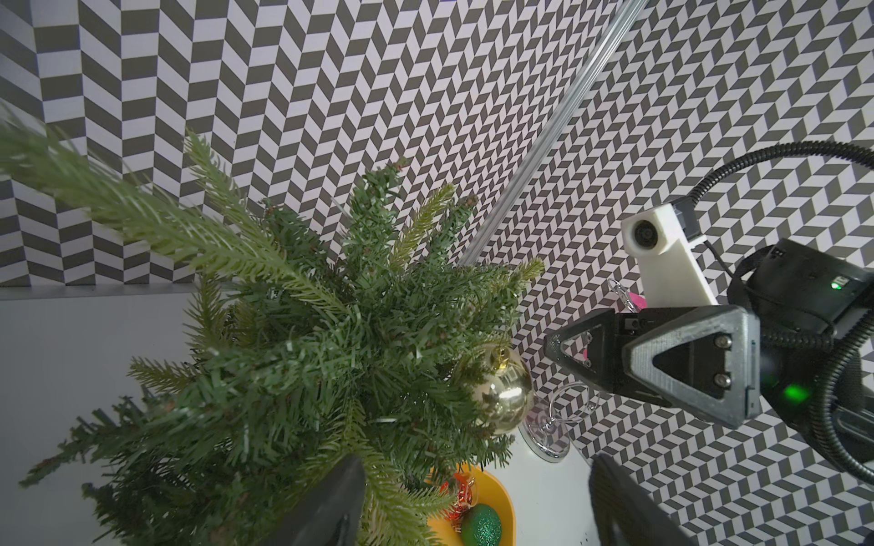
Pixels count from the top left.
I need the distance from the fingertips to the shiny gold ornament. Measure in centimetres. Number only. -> 10
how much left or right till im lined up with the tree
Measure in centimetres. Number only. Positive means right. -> -5
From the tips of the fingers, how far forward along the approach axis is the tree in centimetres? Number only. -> 5
